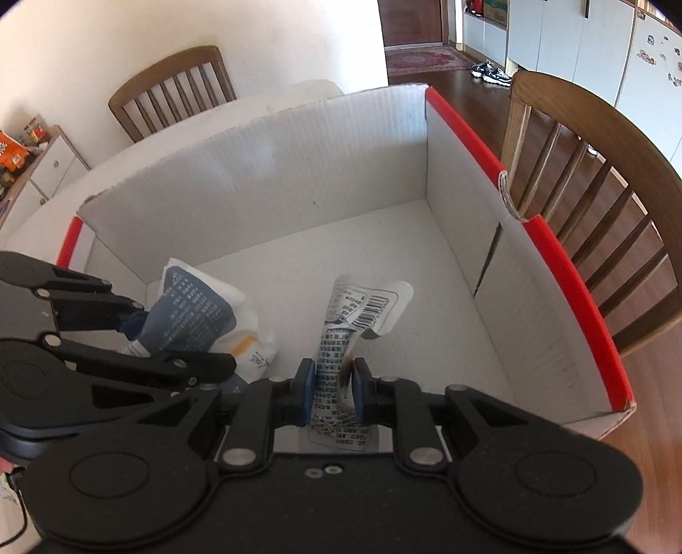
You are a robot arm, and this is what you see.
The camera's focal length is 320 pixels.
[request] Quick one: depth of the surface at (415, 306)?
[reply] 214 mm
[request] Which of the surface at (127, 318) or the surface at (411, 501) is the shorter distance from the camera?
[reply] the surface at (411, 501)
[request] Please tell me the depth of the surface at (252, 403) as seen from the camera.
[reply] 79 mm
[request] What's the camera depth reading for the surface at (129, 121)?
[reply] 842 mm
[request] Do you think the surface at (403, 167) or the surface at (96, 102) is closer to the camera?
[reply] the surface at (403, 167)
